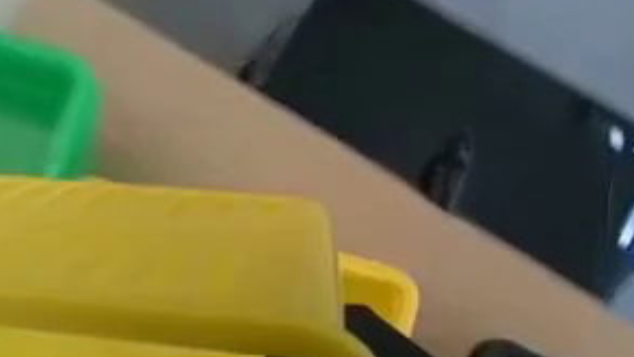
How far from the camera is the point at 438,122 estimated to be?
0.501 meters

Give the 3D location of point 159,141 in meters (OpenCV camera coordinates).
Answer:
(-0.064, -0.015, 0.281)

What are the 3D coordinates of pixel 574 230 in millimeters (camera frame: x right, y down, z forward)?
(175, 36, 494)

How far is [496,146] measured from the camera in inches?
19.77

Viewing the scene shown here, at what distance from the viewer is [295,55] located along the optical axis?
506 mm

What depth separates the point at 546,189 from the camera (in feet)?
1.634

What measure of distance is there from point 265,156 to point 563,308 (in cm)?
13.1

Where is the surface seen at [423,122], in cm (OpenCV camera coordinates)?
(7.2, -3.8, 50.0)

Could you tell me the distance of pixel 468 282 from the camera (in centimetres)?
27.7

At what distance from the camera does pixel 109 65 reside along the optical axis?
11.24 inches

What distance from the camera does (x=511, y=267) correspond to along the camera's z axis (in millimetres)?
281

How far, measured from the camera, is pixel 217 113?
286mm

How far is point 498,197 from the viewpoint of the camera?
19.37 inches
